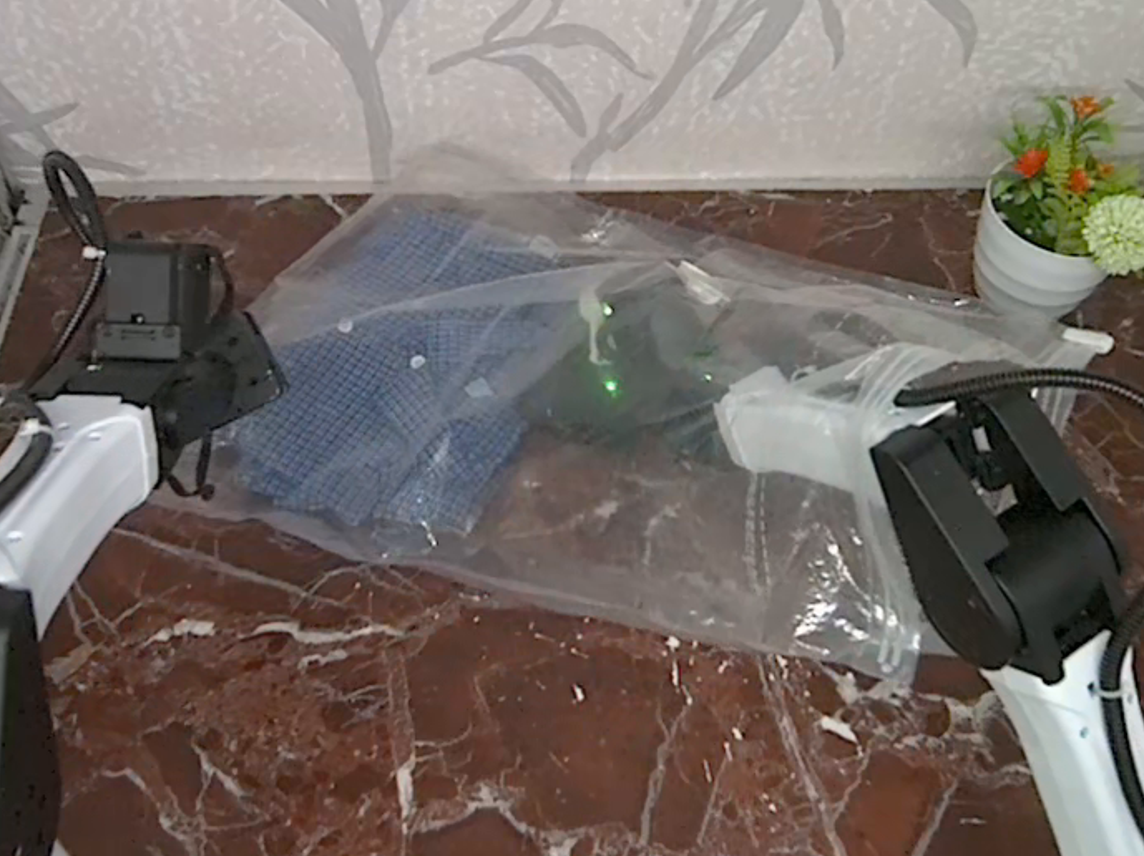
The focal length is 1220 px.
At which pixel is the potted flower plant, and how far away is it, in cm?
(1058, 219), 103.1 cm
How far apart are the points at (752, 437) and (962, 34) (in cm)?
56.7
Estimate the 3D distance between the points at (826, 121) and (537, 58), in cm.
29.7
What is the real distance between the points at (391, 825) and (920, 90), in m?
0.816
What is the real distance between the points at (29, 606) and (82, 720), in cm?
47.7
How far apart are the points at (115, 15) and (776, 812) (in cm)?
86.2
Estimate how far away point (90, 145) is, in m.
1.228
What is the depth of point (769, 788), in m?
0.858
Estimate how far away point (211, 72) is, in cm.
116.2
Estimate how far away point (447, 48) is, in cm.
114.4
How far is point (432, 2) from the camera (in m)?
1.105
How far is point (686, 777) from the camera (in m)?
0.865
